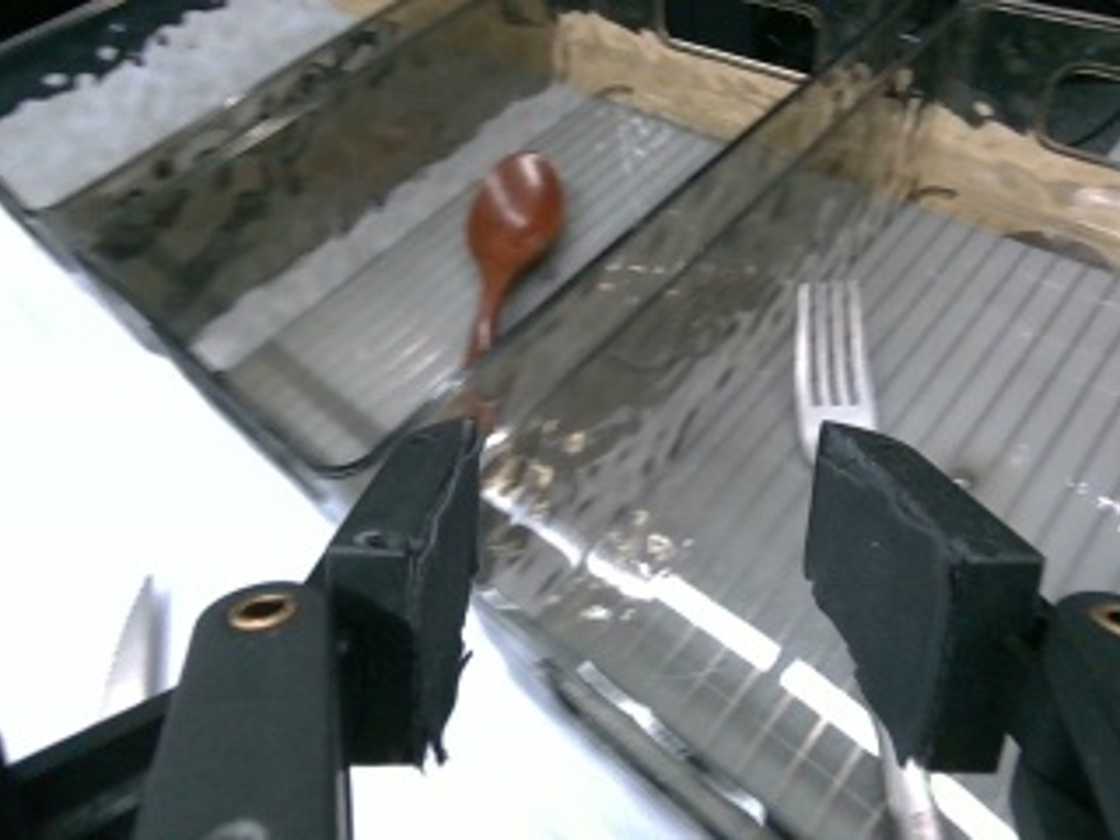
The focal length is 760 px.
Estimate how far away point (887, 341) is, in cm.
26.3
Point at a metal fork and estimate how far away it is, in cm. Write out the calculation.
Position in the image: (841, 372)
Edge pixels: (796, 373), (866, 363)
Size in the image = sqrt((866 - 796)^2 + (373 - 363)^2) = 71 px
True size ≈ 2.2 cm
Distance from the camera = focal length * true size / size in the image = 760 * 2.2 / 71 = 23.5 cm
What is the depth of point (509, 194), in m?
0.316
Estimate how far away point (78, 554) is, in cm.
26.4
